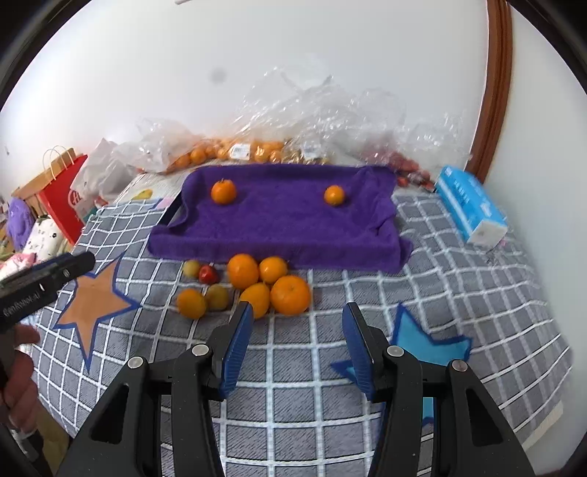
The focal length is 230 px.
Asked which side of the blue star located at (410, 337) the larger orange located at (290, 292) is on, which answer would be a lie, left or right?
right
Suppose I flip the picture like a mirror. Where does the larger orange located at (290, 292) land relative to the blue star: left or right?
right
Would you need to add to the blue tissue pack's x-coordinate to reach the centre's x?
no
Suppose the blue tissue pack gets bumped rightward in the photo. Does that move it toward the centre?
no
